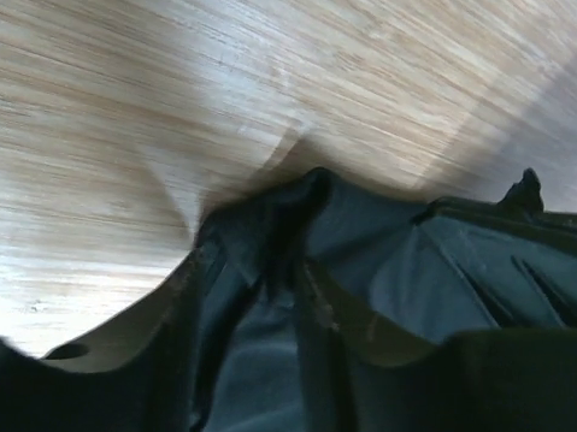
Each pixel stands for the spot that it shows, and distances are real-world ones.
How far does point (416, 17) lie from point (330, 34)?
0.091ft

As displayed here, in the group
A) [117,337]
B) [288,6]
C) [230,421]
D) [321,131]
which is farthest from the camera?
[230,421]

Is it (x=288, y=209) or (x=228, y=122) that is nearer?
(x=228, y=122)

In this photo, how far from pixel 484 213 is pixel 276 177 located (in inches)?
3.30

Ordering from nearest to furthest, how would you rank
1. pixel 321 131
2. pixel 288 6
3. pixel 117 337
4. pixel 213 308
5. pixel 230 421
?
pixel 117 337
pixel 288 6
pixel 321 131
pixel 213 308
pixel 230 421

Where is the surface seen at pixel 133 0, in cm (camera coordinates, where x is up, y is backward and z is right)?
(4.7, -9.9, -3.4)

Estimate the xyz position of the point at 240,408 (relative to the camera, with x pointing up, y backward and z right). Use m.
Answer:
(-0.085, -0.208, -0.021)

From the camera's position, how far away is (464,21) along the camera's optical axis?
0.473 feet

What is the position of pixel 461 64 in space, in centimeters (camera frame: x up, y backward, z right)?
(4.9, -15.5, 5.6)

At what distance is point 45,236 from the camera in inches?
4.95

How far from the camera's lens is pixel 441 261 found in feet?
0.653

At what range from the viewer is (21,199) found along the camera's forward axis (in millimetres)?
116

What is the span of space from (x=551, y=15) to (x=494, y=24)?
0.082 ft

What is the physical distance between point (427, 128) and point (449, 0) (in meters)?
0.044

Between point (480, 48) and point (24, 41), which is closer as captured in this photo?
point (24, 41)

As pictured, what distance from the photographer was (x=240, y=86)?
0.124 m

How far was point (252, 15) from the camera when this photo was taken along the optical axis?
0.371 ft

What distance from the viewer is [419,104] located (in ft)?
0.519

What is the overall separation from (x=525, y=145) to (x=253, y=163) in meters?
0.125

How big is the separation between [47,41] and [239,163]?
0.061 meters

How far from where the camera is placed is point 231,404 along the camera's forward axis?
8.05 inches

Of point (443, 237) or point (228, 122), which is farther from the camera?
point (443, 237)

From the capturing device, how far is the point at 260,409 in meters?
0.216
